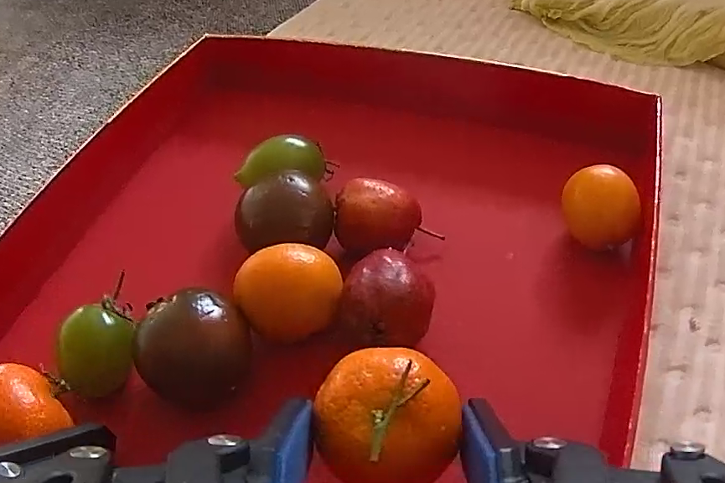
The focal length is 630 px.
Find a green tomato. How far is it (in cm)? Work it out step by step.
Position in the image: (273, 155)
Opposite edges: (242, 163), (323, 155)
Apparent size = √((323 - 242)² + (163 - 155)²) = 81 px
Physical size ≈ 3.4 cm
Depth = focal length × physical size / apparent size = 630 × 3.4 / 81 = 26.4 cm
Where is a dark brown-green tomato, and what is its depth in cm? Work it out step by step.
Position in the image: (189, 344)
Opposite edges: (163, 300), (225, 399)
Apparent size = √((225 - 163)² + (399 - 300)²) = 117 px
Physical size ≈ 3.8 cm
Depth = focal length × physical size / apparent size = 630 × 3.8 / 117 = 20.5 cm
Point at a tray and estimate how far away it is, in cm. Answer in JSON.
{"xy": [539, 325], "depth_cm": 21.7}
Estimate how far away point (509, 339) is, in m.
0.215
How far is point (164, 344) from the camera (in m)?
0.190
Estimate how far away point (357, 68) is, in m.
0.303
